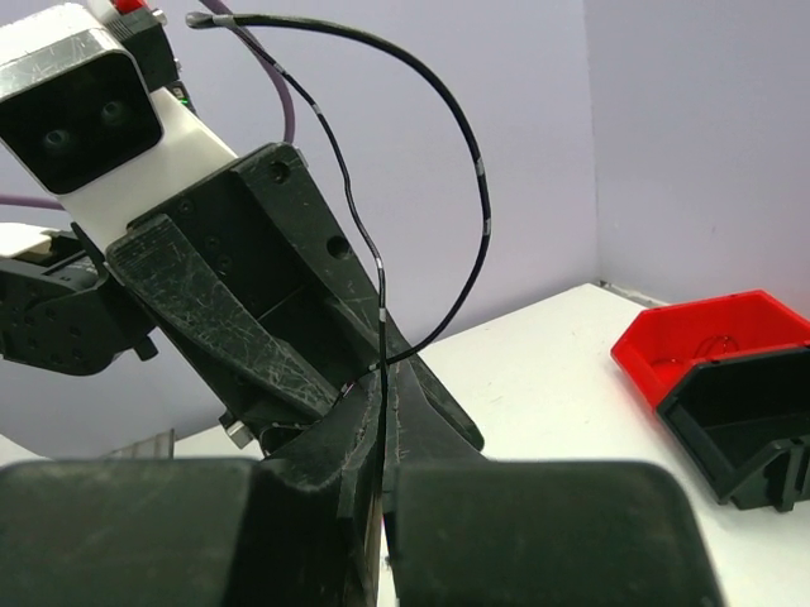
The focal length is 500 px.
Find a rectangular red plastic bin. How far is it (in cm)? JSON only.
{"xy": [673, 338], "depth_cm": 59.7}
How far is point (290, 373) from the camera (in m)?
0.153
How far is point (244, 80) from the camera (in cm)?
58.4
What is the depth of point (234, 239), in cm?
17.3
